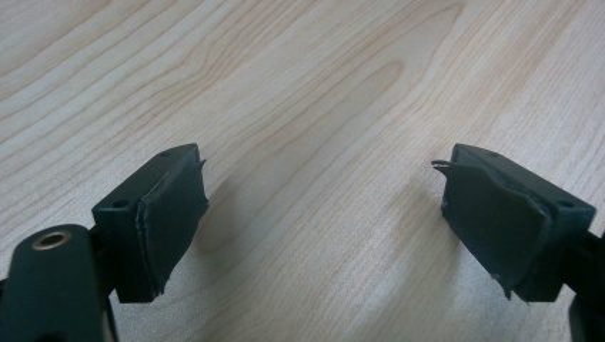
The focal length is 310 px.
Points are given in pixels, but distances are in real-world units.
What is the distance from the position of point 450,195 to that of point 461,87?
0.057 meters

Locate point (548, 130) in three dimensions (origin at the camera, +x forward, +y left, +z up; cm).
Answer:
(11.7, -9.4, 1.6)

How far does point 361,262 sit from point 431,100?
70 mm

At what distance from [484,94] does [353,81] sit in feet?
0.173

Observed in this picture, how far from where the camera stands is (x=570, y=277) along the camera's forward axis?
6.3 cm

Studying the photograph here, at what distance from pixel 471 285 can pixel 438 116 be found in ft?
0.202

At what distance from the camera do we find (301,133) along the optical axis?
11.5 cm

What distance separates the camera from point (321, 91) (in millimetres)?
122

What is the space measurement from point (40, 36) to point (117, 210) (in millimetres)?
123

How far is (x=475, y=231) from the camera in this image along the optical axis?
80 mm

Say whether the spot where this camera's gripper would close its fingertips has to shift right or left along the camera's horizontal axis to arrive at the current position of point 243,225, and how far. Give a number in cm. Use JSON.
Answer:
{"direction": "left", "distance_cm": 2.4}

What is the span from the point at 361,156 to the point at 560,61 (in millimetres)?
99

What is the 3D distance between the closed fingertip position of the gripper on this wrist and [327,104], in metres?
0.025

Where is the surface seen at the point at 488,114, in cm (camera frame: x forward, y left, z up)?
(11.9, -7.2, 2.2)

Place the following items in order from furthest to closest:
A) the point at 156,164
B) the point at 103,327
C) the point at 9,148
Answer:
the point at 9,148
the point at 156,164
the point at 103,327

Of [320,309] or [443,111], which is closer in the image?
[320,309]

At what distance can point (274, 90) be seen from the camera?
12.2 cm

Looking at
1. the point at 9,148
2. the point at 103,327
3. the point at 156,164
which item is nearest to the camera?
the point at 103,327

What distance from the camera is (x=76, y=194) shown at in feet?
0.344

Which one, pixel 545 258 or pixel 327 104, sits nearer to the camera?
pixel 545 258

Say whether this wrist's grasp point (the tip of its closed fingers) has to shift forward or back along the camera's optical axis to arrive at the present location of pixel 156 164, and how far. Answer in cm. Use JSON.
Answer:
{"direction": "back", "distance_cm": 2.6}

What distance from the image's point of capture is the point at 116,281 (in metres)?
0.066

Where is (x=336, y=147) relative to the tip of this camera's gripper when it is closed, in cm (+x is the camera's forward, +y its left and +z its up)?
(0.5, -0.7, 0.4)

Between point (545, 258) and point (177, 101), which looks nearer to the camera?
point (545, 258)

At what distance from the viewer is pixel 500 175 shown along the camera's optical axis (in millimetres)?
73

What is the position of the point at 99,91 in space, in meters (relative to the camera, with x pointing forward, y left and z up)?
(0.121, 0.080, 0.031)

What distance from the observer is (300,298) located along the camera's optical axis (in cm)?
9.2
